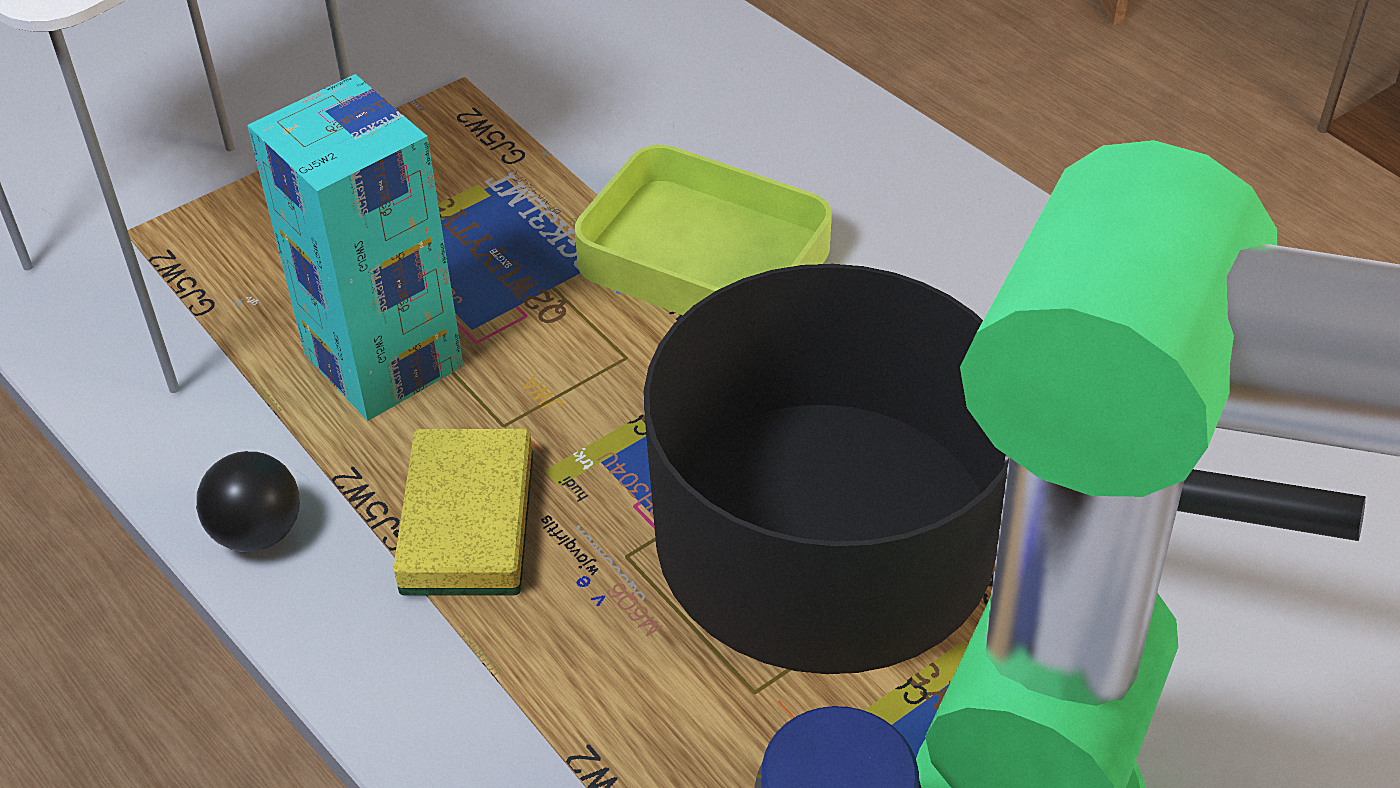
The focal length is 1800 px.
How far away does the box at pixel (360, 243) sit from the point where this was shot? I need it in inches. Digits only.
39.1
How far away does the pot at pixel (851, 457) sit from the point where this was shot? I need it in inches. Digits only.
41.6
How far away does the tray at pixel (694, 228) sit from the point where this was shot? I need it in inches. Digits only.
47.1
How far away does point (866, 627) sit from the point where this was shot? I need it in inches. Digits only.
36.5
